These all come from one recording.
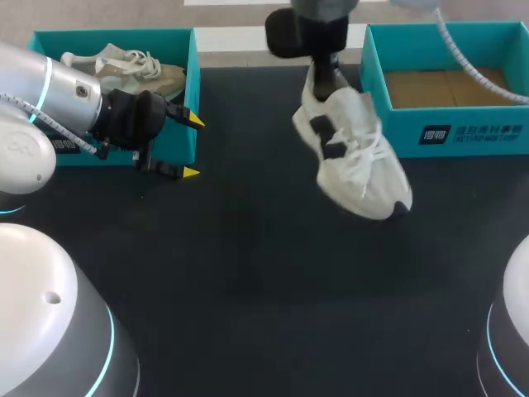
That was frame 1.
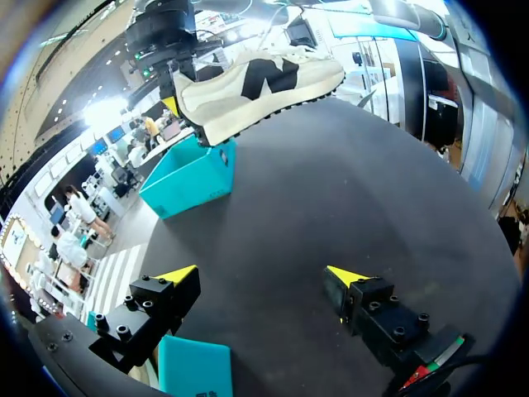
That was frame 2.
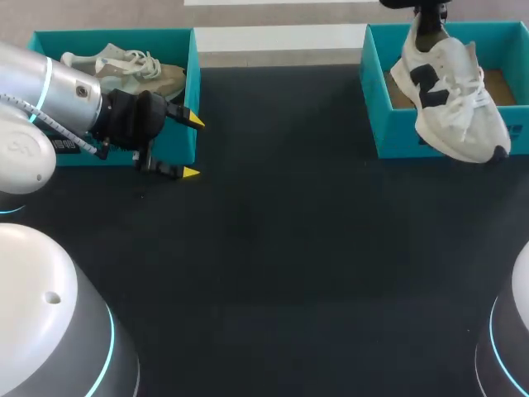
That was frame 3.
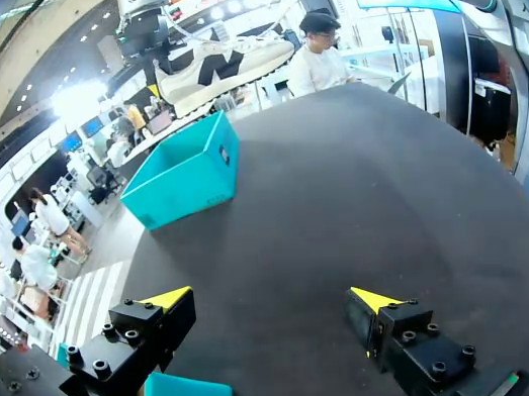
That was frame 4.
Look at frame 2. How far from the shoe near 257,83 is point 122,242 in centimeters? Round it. Looks like 333cm.
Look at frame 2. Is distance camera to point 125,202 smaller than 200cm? No.
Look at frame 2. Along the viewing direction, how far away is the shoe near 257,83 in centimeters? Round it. Somewhere near 18cm.
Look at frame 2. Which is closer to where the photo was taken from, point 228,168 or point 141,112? Point 228,168 is closer to the camera.
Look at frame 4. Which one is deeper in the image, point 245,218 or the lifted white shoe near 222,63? That's point 245,218.
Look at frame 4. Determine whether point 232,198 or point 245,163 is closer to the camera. That's point 232,198.
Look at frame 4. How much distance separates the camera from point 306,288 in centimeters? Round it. Roughly 28cm from the viewpoint.
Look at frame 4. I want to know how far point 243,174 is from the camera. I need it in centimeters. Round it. Approximately 59cm.
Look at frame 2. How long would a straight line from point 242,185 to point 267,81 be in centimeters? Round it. It comes to 36cm.
